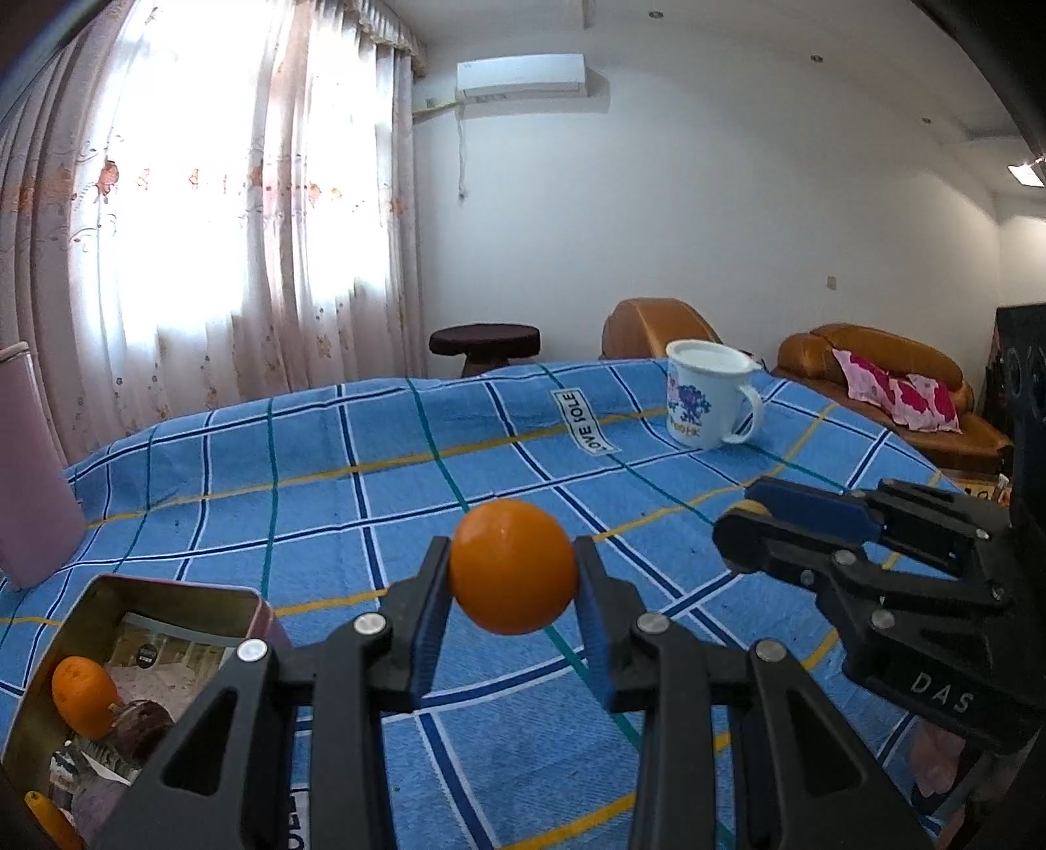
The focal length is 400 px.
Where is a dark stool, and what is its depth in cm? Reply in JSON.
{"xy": [488, 346], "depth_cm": 200.2}
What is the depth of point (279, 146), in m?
0.967
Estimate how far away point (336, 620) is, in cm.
19.6
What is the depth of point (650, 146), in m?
1.837
